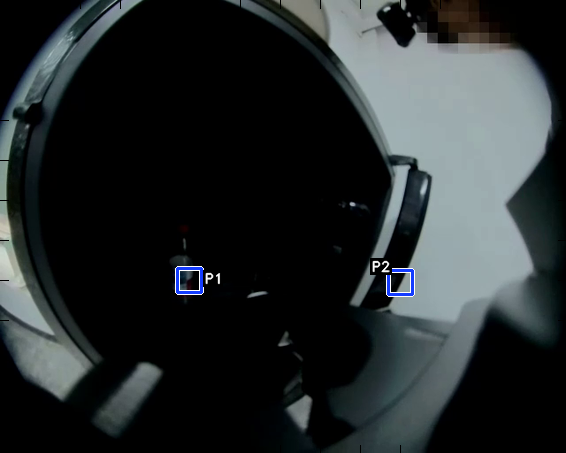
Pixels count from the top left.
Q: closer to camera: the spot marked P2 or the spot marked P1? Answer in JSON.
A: {"answer": "spot marked P2"}
